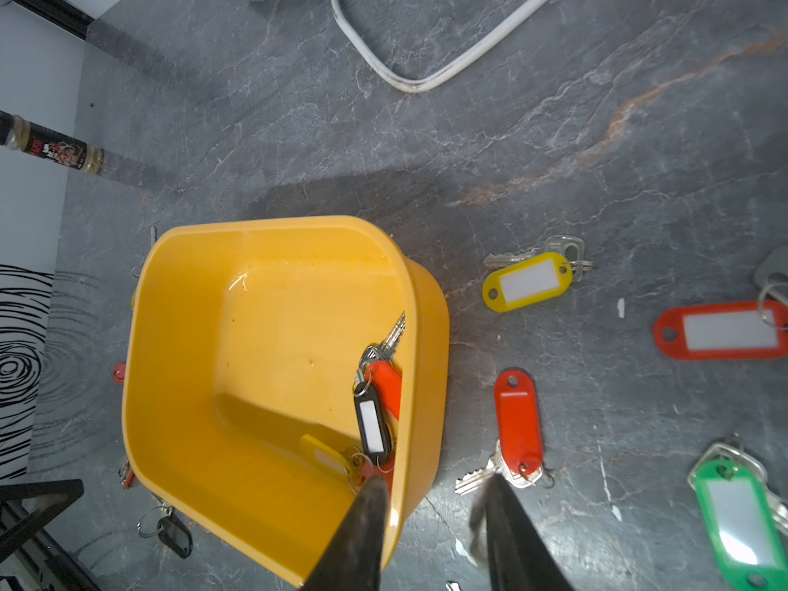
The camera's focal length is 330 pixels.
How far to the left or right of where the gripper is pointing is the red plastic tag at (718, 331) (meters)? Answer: right: 0.120
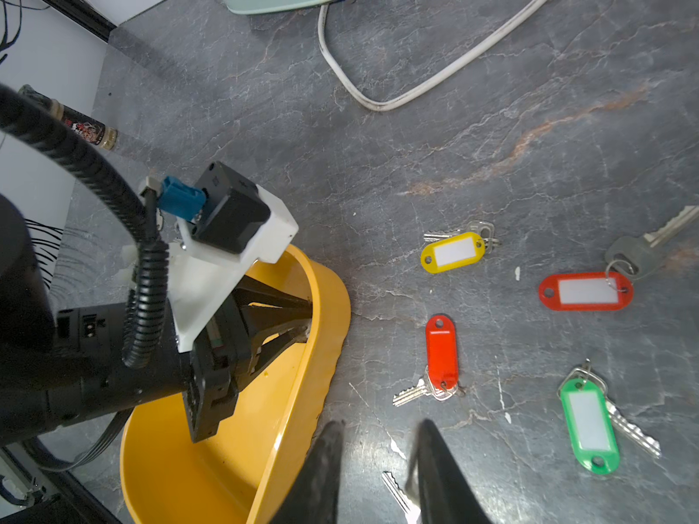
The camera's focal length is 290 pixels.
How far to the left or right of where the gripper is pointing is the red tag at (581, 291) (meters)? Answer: right: 0.126
